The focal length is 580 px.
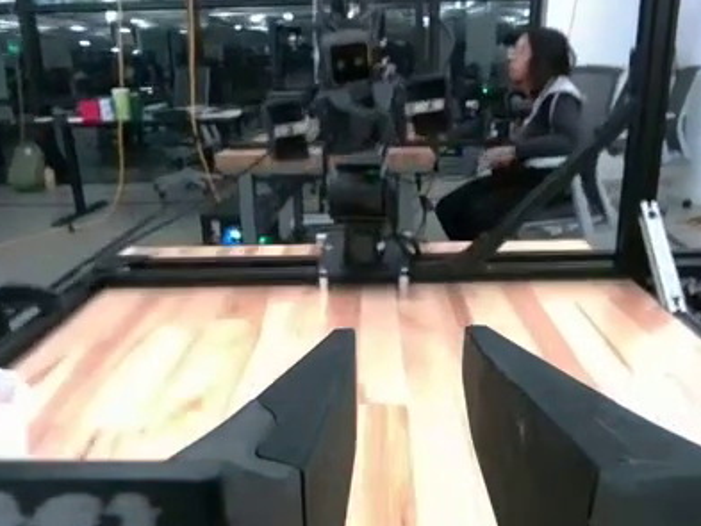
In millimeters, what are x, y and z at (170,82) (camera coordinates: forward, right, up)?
(4401, -1373, 1375)

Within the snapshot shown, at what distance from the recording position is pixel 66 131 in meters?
4.222

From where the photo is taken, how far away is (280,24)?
4.227 meters

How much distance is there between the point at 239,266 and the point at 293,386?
801 mm

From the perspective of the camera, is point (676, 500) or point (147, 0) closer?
point (676, 500)

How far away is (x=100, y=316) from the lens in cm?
73.5

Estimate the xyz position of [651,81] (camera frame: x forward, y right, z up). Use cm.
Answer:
(72.7, 38.8, 23.4)

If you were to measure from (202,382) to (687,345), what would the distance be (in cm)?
50.9

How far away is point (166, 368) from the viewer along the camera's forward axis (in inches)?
23.52

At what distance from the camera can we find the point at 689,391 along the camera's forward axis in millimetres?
519

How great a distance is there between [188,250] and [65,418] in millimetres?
468

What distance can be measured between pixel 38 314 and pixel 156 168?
3982 mm

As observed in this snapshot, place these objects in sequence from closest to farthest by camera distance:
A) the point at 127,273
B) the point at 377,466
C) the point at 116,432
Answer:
the point at 377,466
the point at 116,432
the point at 127,273

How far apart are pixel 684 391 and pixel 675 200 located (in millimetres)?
4748

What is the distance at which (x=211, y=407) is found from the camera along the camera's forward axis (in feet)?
1.713

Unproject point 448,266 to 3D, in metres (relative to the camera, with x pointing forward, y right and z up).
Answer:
(0.819, 0.139, -0.005)

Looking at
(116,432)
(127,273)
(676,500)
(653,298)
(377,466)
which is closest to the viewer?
(676,500)

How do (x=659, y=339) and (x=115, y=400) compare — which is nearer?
(x=115, y=400)

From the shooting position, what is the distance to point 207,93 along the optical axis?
4375mm

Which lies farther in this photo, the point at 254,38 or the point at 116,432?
the point at 254,38

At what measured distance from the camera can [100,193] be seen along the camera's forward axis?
4667 mm

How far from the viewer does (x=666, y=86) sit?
0.731 meters

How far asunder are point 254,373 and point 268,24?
13.575ft
